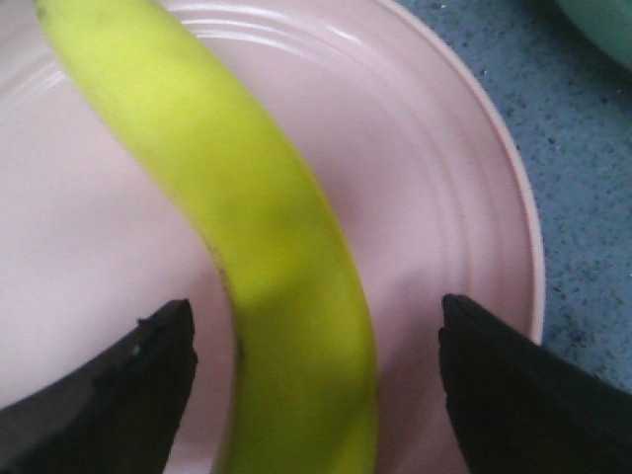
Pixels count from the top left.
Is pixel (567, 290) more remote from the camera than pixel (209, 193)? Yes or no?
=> yes
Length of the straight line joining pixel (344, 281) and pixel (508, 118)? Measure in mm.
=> About 92 mm apart.
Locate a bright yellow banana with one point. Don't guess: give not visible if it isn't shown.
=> (268, 268)
